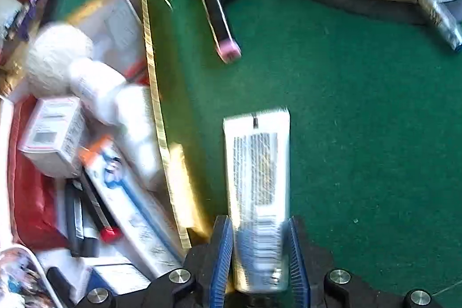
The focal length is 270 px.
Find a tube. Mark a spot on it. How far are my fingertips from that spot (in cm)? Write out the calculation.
Where the fingertips would meet: pixel (256, 228), depth ≈ 13.1 cm
Tube: pixel (258, 191), depth ≈ 11.7 cm
Forward = object depth − fingertip depth = 11.7 − 13.1 = -1.4 cm
Right of the fingertips ≈ 0.1 cm
Down from the fingertips ≈ -2.0 cm
Total distance = √(forward² + right² + down²) = √((-1.4)² + 0.1² + (-2.0)²) = 2.4 cm
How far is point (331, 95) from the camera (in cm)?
13.4
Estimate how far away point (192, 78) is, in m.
0.16
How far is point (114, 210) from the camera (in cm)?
12.8
